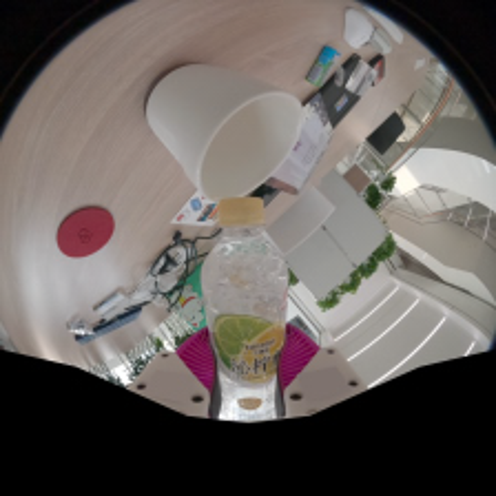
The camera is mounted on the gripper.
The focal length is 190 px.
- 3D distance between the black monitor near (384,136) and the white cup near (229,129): 1502mm
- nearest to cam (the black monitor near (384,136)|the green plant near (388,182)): the black monitor
